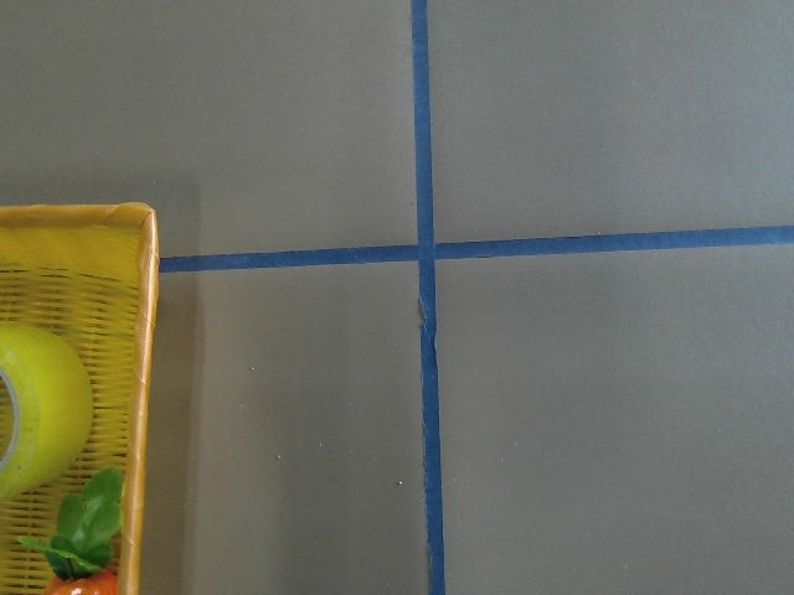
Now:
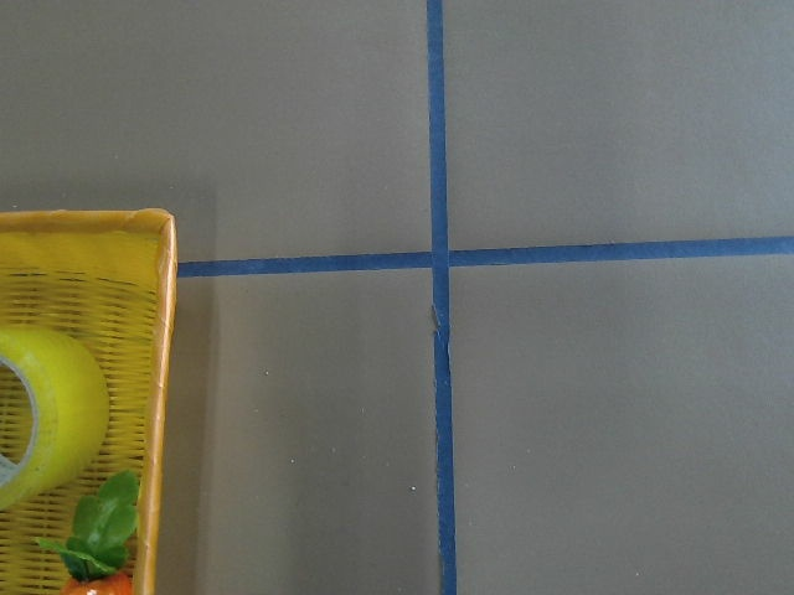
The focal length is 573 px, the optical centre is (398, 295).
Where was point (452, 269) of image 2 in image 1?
[438, 262]
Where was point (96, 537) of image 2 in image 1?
[80, 535]
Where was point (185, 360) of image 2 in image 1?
[169, 356]
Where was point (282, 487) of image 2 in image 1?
[268, 483]
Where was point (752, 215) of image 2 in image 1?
[738, 205]
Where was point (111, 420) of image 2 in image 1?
[94, 418]
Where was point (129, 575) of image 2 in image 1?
[114, 573]
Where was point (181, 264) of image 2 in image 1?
[164, 259]
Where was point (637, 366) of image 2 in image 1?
[624, 358]
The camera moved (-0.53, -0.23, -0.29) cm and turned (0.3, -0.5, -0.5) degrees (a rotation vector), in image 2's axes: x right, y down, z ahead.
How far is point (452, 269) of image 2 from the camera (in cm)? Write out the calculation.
Same point in image 1: (438, 262)
Lens distortion: small
Corrected for the turn = (438, 262) rotated by (-0.3, 0.5, 0.5) degrees = (443, 265)
Parallax in x = 443 - 452 = -9 px, too small to triangulate
Depth ~ 36.1 cm
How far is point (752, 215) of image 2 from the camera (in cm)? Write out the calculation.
Same point in image 1: (738, 205)
Lens distortion: small
Corrected for the turn = (738, 205) rotated by (-0.3, 0.5, 0.5) degrees = (745, 211)
Parallax in x = 745 - 752 = -7 px, too small to triangulate
Depth ~ 34.2 cm
